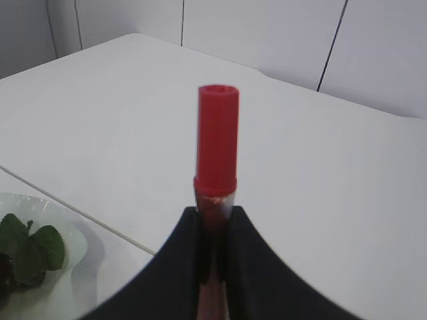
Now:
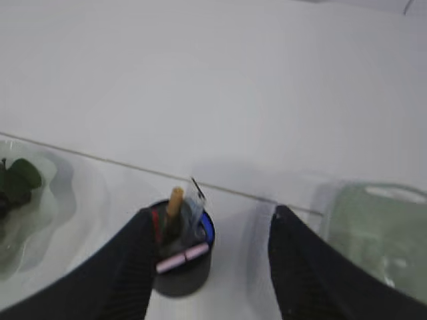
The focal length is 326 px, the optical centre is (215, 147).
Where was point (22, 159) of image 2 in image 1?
[51, 226]
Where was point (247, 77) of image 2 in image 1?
[331, 184]
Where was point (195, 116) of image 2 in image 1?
[265, 217]
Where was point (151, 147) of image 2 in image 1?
hidden
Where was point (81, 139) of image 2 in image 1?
[125, 216]
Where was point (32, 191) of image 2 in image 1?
[47, 272]
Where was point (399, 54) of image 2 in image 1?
out of view
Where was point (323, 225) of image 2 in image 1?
out of view
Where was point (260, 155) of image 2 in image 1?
[351, 290]
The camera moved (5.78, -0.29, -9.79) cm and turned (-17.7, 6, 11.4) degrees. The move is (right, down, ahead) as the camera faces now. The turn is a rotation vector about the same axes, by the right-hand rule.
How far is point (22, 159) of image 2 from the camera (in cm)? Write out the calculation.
Same point in image 1: (51, 226)
Lens distortion: small
Corrected for the turn = (51, 226) rotated by (17.7, -6, -11.4) degrees = (23, 160)
Disparity in x = 23 - 22 = 1 px, too small to triangulate
Estimated depth ≈ 44.1 cm
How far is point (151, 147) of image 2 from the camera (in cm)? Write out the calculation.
Same point in image 1: hidden, so can't triangulate
Estimated depth ≈ 51.5 cm
